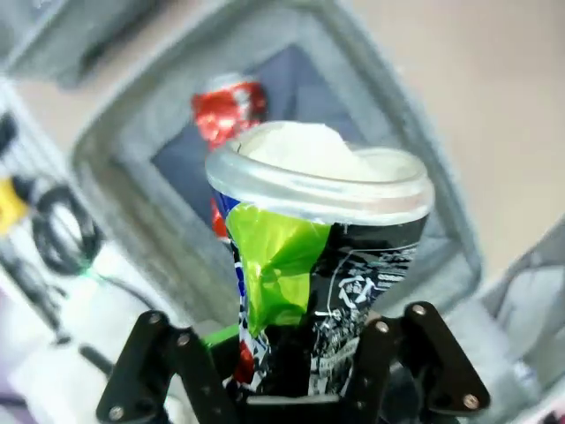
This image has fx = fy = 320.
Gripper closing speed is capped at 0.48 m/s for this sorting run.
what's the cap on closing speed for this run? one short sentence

The closing speed is capped at 0.48 m/s.

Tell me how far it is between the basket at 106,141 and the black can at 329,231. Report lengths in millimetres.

230 mm

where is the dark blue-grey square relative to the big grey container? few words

inside it, on the bottom

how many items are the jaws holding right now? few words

just one item

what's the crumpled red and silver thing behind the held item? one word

can

